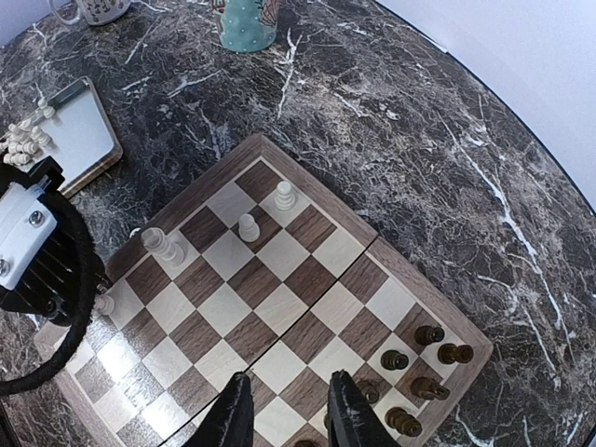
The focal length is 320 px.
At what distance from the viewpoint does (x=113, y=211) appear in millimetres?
282

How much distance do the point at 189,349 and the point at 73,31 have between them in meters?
0.567

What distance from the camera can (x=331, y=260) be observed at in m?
0.243

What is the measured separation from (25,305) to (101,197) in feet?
0.754

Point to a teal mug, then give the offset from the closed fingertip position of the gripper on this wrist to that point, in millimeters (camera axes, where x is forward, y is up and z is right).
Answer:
(247, 19), offset (215, 283, -48)

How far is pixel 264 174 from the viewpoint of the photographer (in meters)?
0.269

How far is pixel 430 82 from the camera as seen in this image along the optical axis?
35.4cm

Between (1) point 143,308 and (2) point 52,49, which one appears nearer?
(1) point 143,308

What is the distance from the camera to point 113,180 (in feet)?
0.967

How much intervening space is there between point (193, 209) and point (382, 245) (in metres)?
0.157

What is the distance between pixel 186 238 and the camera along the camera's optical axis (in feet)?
0.812

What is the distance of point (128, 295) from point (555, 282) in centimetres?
42.1

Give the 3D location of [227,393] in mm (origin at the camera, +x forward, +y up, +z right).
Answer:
(78, -46, -17)

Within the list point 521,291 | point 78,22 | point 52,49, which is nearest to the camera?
point 521,291

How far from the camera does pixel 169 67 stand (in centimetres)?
35.5

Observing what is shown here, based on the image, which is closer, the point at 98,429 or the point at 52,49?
the point at 98,429

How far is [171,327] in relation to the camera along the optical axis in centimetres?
22.2

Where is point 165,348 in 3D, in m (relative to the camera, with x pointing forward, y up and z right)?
(0.215, -0.093, -0.093)
